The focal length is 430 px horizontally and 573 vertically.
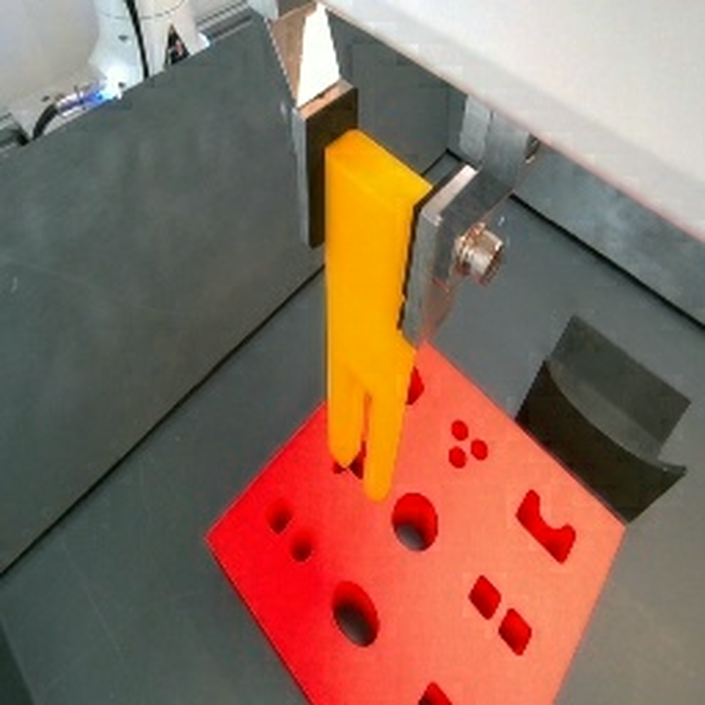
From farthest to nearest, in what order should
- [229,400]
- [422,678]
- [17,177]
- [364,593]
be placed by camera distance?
1. [229,400]
2. [17,177]
3. [364,593]
4. [422,678]

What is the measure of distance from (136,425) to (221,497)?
96 mm

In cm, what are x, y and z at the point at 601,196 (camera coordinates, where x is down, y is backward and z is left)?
(-14.3, -51.1, -30.8)

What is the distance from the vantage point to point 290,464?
0.351 metres

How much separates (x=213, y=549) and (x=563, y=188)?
1.667 ft

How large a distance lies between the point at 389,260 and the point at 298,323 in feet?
1.150

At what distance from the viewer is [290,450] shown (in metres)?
0.357

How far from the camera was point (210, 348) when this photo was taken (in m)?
0.436

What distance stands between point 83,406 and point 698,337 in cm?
64.0

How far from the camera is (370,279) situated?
14.8cm

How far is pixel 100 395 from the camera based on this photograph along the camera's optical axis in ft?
1.244

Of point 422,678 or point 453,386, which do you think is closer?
point 422,678

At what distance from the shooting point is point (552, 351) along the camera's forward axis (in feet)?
1.427

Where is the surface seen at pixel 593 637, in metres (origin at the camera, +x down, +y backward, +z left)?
(0.168, -0.339, -0.198)

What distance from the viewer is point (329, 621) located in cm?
29.7

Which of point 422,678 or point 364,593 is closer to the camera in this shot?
point 422,678

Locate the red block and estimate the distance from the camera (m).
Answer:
[359, 593], 0.315 m

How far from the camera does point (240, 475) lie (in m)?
0.398
